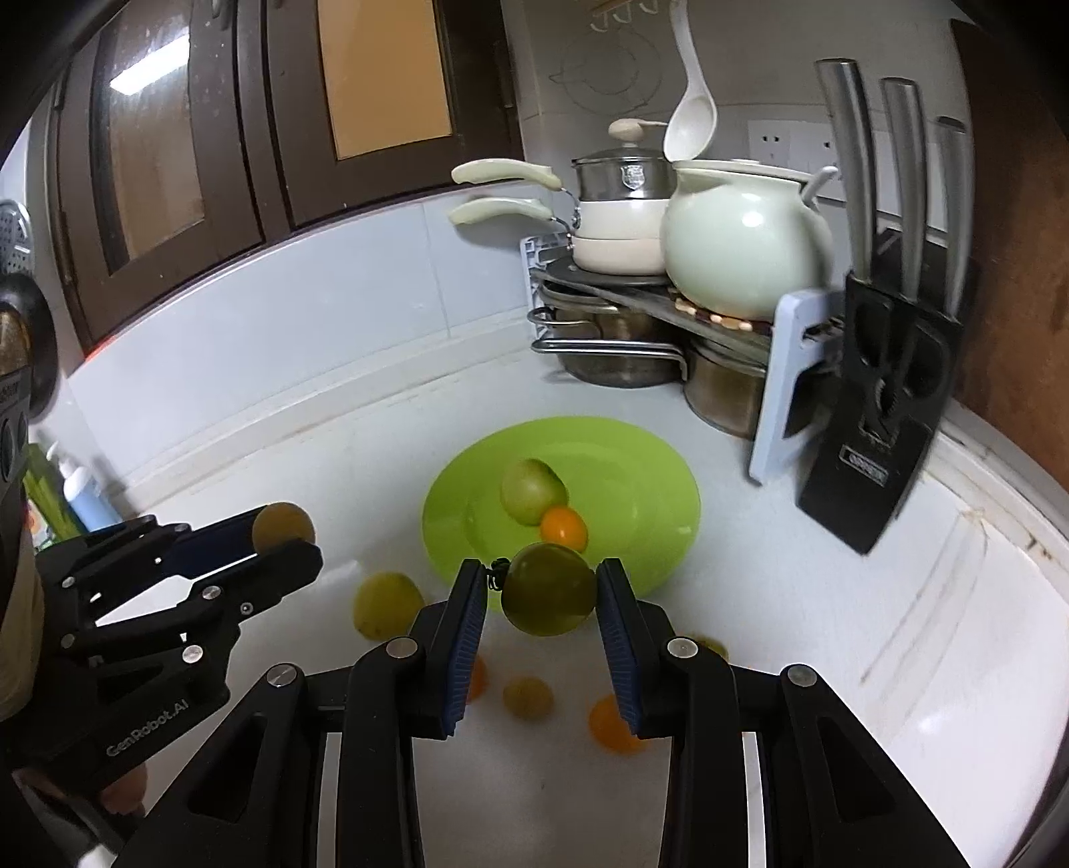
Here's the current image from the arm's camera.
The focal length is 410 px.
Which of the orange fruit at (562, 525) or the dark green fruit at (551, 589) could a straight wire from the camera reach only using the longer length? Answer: The orange fruit
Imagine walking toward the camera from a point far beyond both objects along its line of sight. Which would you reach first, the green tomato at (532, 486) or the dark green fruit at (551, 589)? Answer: The green tomato
